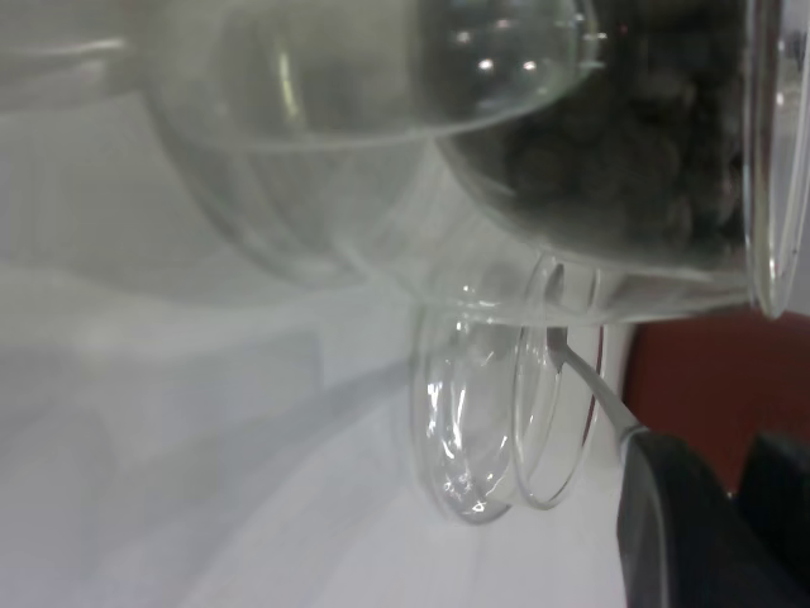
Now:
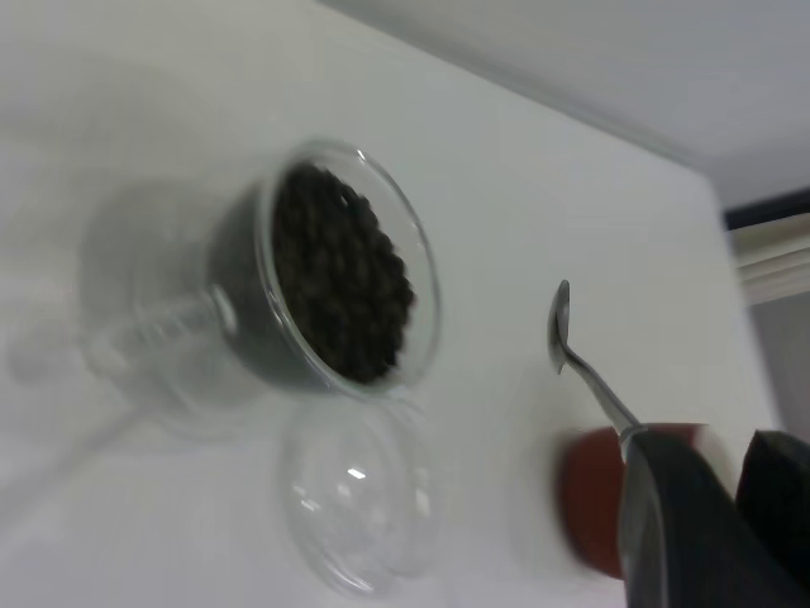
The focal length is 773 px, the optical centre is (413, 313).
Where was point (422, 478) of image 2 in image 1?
[528, 353]
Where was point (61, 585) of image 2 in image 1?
[35, 577]
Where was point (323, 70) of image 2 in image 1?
out of view
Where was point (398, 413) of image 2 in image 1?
[522, 257]
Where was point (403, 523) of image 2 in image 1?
[502, 417]
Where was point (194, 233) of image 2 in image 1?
out of view
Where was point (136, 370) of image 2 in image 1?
[214, 121]
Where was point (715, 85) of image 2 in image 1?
out of view
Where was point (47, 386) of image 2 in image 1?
[37, 123]
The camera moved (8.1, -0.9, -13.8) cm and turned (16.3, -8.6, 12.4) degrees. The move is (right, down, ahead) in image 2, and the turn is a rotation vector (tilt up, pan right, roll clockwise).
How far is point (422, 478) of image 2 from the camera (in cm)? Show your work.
In image 1: (528, 353)
Lens distortion: small
Corrected for the turn = (528, 353) rotated by (-16.3, 8.6, -12.4) degrees = (692, 545)
Parallax in x = 692 - 422 = 270 px
Pixels from centre = 692 - 413 = 279 px
Depth = (focal length * move right - pixels from centre * move ahead) / parallax = (773 * 8.1 - 279 * (-13.8)) / 270 = (6261.3 - (-3850.2)) / 270 = 10111.5 / 270 = 37.5 cm
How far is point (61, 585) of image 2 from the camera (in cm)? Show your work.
In image 1: (35, 577)
Lens distortion: small
Corrected for the turn = (35, 577) rotated by (-16.3, 8.6, -12.4) degrees = (216, 906)
Parallax in y = 906 - 585 = 321 px
Pixels from centre = 906 - 313 = 593 px
Depth = (focal length * move down - pixels from centre * move ahead) / parallax = (773 * (-0.9) - 593 * (-13.8)) / 321 = (-695.7 - (-8183.4)) / 321 = 7487.7 / 321 = 23.3 cm
